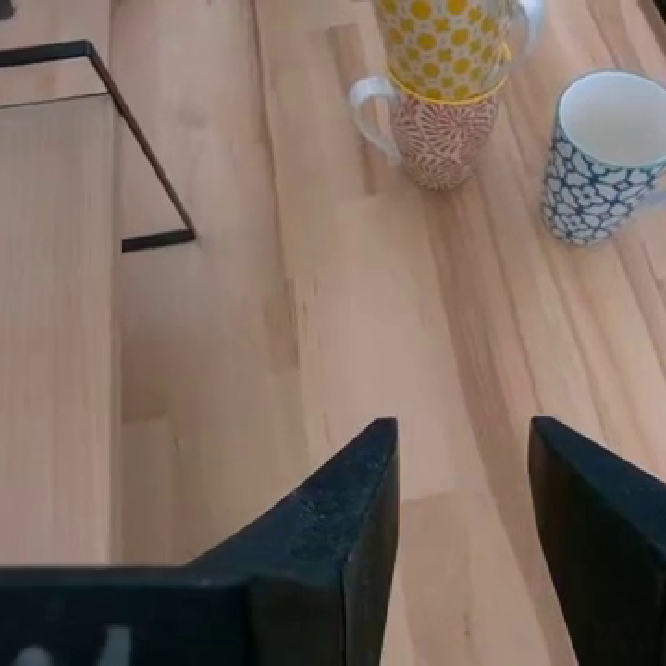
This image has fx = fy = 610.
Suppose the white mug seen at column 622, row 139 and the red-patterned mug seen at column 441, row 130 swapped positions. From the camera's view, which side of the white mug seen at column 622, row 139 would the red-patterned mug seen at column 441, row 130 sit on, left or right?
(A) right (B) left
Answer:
A
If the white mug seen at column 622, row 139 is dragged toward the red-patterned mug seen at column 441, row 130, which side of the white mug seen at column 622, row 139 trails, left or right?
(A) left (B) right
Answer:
B
